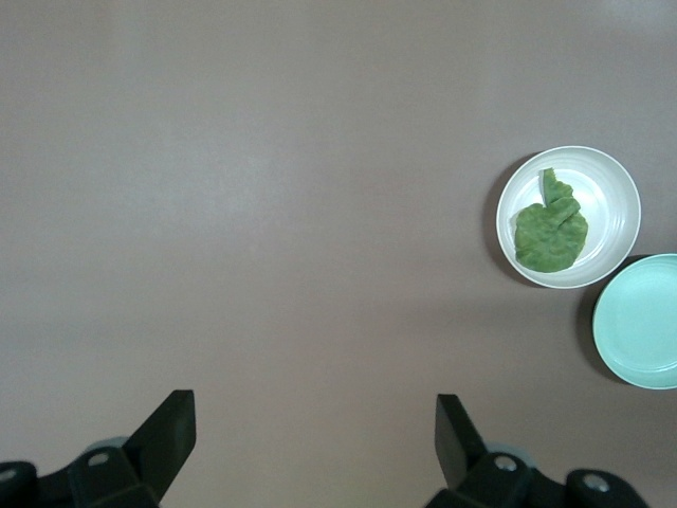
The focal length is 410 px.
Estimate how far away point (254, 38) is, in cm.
57.4
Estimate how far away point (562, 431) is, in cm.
62.5
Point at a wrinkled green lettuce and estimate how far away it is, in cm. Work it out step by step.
Position in the image: (550, 231)
Edges: (527, 267), (573, 195)
Apparent size = sqrt((573 - 527)^2 + (267 - 195)^2) = 85 px
Physical size ≈ 11.5 cm
Depth = focal length * physical size / apparent size = 410 * 11.5 / 85 = 55.5 cm
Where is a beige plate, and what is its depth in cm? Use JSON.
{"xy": [616, 196], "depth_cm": 57.1}
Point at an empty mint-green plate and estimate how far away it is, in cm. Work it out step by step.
Position in the image: (640, 323)
Edges: (634, 261), (634, 385)
Apparent size = 385 - 261 = 124 px
Physical size ≈ 18.5 cm
Depth = focal length * physical size / apparent size = 410 * 18.5 / 124 = 61.2 cm
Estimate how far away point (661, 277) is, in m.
0.585
